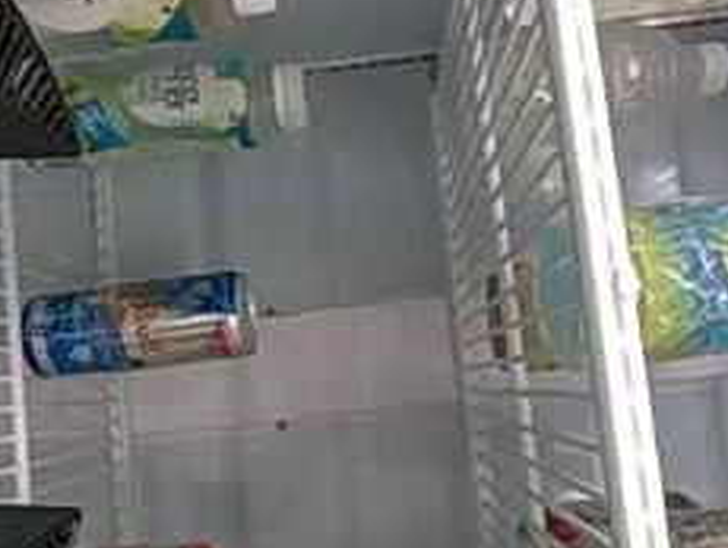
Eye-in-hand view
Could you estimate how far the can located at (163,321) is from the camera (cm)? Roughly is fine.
39 cm
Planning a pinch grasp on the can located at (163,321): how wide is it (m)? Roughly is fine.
0.05 m
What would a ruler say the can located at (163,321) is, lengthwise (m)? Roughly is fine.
0.14 m
